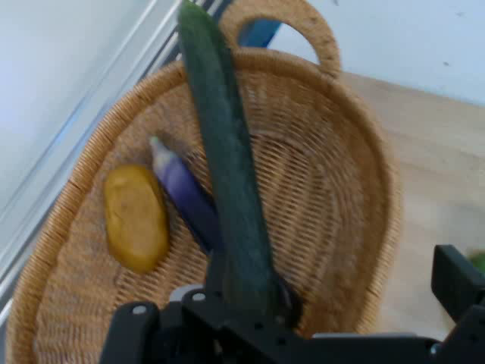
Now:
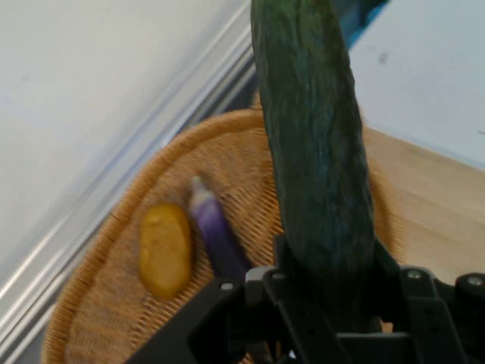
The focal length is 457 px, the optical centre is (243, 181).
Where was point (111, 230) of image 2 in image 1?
[71, 200]
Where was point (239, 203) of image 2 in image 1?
hidden
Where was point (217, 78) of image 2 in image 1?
[164, 38]
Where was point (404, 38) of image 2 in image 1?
out of view
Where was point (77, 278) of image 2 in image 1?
[38, 258]
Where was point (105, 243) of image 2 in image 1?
[65, 215]
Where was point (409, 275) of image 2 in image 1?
on the gripper
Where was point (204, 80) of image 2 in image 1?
[150, 42]
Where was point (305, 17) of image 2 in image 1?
moved
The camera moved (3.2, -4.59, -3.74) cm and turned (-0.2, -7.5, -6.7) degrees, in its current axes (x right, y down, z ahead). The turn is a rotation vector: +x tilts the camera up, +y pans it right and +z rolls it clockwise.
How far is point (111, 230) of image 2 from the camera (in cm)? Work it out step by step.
Same point in image 1: (71, 200)
Lens distortion: small
Without the rotation = (71, 200) rotated by (0.2, 7.5, 6.7) degrees = (135, 182)
Disparity in y = 182 - 230 = -48 px
Pixels from centre = 182 - 181 = 1 px
Depth = (focal length * move down - pixels from centre * move ahead) / disparity = (457 * (-4.59) - 1 * (-3.74)) / (-48) = (-2097.63 - (-3.74)) / (-48) = -2093.89 / (-48) = 43.6 cm
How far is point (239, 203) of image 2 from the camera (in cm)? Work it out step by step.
Same point in image 1: hidden, so can't triangulate
Estimated depth ~ 48.0 cm
